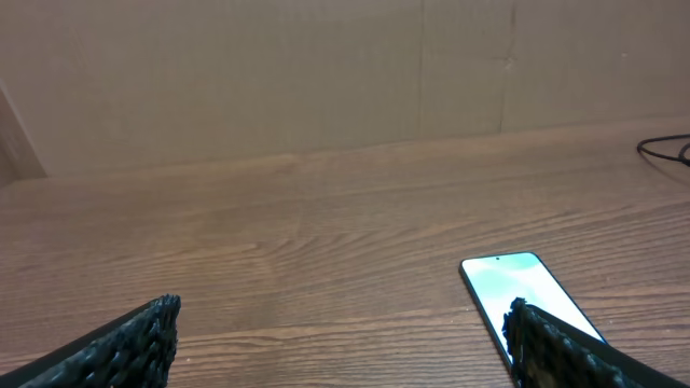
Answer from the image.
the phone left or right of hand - Right
